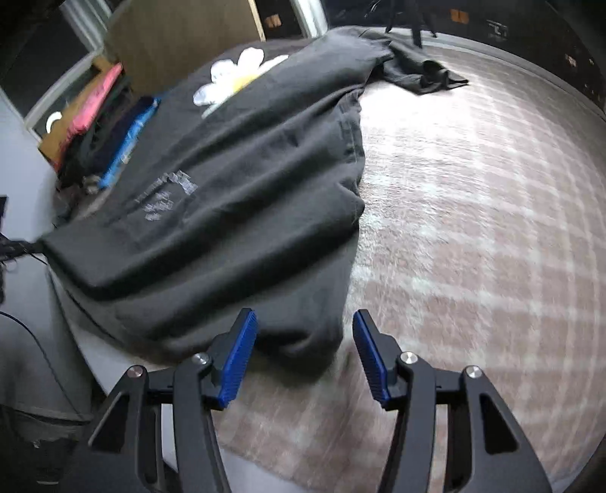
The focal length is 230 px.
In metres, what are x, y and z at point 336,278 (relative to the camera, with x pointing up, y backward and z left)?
(-0.016, -0.141, -0.021)

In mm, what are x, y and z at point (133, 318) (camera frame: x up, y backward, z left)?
(-55, -149, 139)

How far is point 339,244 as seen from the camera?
0.500 ft

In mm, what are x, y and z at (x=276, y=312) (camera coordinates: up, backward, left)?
(-36, -137, 16)

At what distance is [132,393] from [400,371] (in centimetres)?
9.2

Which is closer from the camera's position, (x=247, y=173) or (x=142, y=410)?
(x=142, y=410)

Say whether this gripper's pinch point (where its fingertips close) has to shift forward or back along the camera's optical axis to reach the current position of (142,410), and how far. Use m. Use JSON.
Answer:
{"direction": "back", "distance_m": 0.083}

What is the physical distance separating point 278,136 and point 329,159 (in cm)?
5.6

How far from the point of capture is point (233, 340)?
0.287 ft

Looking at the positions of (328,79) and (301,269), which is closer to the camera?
(301,269)

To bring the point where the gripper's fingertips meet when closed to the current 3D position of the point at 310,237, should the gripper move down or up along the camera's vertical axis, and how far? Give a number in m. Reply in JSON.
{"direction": "up", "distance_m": 0.046}

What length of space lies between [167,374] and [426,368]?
0.093 meters

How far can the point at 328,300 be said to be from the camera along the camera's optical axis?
13.4 cm

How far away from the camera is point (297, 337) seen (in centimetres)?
12.8

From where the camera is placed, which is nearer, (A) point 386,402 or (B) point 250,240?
(A) point 386,402

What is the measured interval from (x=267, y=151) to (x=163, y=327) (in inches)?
6.57

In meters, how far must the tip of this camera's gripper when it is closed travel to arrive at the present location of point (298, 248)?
0.042

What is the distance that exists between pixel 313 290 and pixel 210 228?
8.9cm

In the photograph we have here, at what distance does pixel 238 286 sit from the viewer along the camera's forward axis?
0.146 m

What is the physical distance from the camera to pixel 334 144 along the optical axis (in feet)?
0.577

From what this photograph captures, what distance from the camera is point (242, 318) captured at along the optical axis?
10.6cm

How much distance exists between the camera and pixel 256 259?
146 mm

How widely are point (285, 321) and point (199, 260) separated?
0.275 feet

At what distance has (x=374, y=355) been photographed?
0.257 ft

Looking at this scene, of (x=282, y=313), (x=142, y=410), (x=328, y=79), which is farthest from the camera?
(x=328, y=79)

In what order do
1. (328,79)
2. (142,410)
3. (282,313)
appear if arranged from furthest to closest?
(328,79)
(282,313)
(142,410)

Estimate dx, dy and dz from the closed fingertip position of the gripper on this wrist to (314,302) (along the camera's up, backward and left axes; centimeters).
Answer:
(0.7, -0.6, -0.6)
